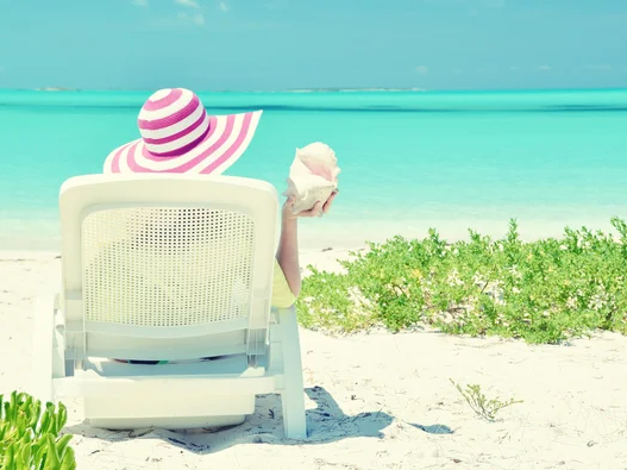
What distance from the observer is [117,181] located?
9.10ft

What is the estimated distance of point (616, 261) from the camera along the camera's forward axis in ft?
17.7

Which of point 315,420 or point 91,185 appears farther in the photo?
point 315,420

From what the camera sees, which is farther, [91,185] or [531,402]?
[531,402]

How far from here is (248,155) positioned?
19231 millimetres

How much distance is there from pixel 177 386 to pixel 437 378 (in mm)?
1461

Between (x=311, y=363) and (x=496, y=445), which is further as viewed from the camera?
(x=311, y=363)

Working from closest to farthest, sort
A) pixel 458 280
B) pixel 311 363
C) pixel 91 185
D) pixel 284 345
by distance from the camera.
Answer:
pixel 91 185
pixel 284 345
pixel 311 363
pixel 458 280

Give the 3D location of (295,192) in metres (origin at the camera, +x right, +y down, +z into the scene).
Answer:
(-0.06, -0.15, 3.15)

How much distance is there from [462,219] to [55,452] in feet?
33.0

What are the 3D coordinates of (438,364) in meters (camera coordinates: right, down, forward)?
(0.61, 0.64, 4.40)

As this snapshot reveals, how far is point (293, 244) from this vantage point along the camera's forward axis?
3.32 m

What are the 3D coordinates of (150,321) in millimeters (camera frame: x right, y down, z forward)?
(-558, 297, 3081)

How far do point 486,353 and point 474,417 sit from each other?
103 centimetres

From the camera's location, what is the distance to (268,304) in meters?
3.10

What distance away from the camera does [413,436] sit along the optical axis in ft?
11.0

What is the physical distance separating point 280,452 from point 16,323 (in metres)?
2.87

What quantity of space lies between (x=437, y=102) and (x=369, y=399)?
60.6m

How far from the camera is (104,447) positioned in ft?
10.4

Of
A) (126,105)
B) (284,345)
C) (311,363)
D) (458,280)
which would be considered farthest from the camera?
(126,105)

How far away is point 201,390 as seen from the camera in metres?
3.17

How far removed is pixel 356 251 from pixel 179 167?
16.8 ft

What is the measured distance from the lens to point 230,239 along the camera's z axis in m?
2.97
